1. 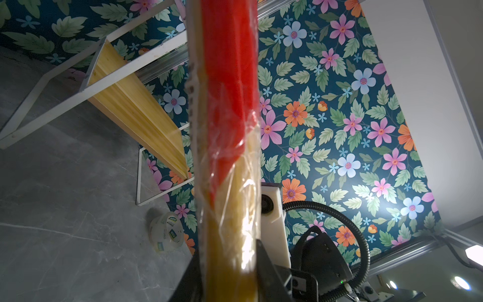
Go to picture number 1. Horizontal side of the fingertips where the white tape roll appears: left
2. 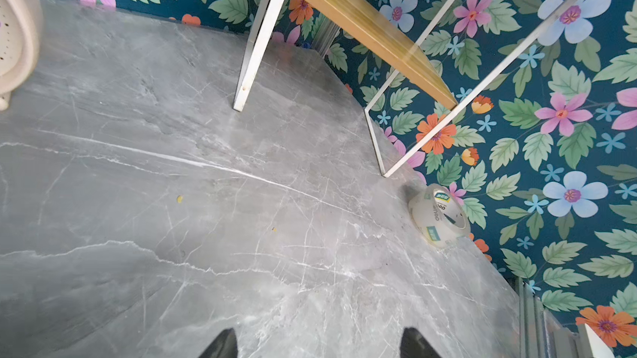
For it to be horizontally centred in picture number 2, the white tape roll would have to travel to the left.
